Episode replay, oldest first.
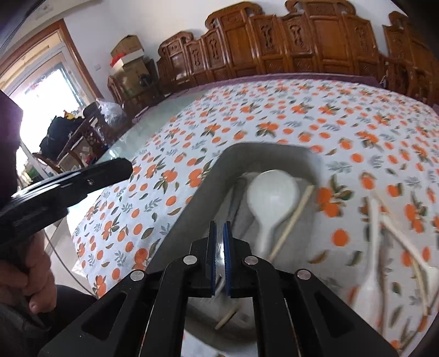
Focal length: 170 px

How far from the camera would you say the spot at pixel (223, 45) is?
105.5 cm
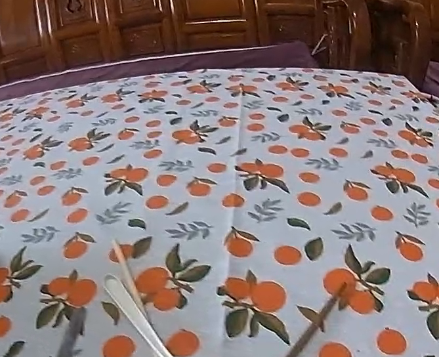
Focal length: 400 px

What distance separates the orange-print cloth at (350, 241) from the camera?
31.3 cm
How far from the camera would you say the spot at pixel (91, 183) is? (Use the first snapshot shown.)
10.1 cm
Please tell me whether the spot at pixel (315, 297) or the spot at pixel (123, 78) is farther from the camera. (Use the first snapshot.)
the spot at pixel (123, 78)
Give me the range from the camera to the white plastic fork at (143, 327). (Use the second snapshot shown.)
25.1 cm
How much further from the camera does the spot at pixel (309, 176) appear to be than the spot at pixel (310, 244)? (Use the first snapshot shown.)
3.7 cm
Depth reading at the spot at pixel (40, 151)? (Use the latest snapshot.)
50.5 cm
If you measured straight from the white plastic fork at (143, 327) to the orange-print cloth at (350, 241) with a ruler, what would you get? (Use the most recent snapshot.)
17.6 cm
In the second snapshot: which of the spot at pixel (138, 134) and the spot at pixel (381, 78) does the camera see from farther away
the spot at pixel (381, 78)
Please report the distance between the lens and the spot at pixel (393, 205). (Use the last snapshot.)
35.4 cm
